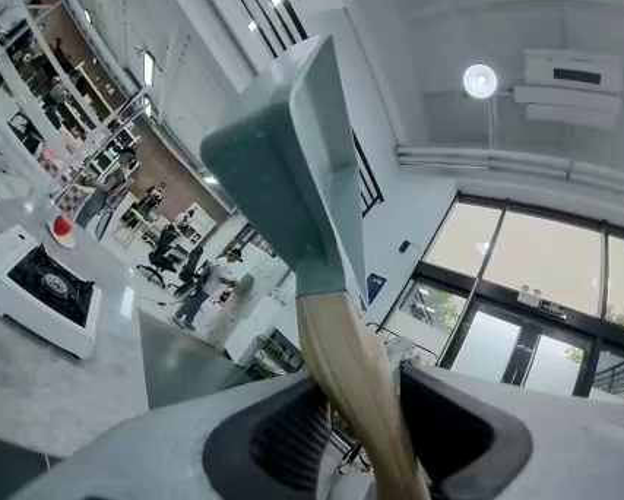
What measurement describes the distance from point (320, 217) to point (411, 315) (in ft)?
9.27

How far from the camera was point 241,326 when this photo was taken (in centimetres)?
301.5

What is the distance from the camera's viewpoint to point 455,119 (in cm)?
295.9

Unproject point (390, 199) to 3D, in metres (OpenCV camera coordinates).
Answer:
(1.384, -0.928, 3.733)

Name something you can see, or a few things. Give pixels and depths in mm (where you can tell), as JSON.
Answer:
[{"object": "white tabletop stove", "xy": [32, 290]}, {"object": "pan", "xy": [285, 170]}, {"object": "handle", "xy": [357, 404], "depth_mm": 72}]

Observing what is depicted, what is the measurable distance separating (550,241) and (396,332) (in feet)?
8.19

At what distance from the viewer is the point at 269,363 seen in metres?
2.18

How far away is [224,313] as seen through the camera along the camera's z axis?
11.756ft

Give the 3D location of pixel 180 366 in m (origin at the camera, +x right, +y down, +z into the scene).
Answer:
(-1.488, 1.220, 2.166)

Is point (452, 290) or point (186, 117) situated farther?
point (186, 117)

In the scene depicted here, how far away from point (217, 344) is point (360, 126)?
13.090ft

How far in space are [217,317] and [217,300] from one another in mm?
491

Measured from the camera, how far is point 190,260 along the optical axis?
4.48 m

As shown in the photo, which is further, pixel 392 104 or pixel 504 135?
pixel 392 104

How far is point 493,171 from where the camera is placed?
2667mm

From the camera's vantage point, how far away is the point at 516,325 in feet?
5.55

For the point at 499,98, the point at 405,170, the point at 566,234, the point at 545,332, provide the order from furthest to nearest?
the point at 405,170 → the point at 499,98 → the point at 566,234 → the point at 545,332

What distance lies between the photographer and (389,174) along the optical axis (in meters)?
3.85
